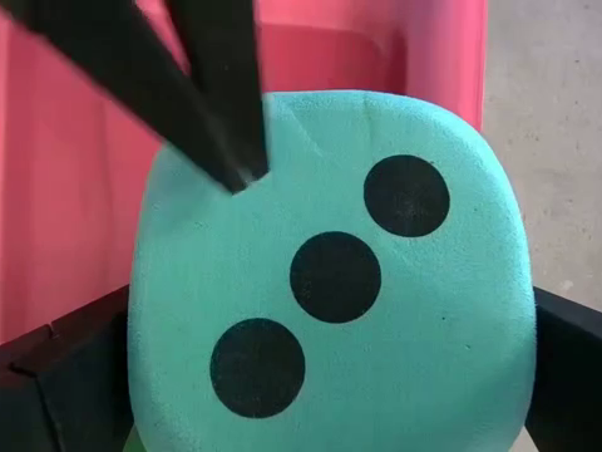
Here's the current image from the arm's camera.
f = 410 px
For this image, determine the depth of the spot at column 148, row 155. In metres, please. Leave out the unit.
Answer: 0.181
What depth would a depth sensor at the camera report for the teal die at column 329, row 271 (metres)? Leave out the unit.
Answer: 0.074
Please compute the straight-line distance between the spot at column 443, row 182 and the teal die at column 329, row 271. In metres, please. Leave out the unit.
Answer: 0.027
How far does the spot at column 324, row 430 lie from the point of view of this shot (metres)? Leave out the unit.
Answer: 0.071
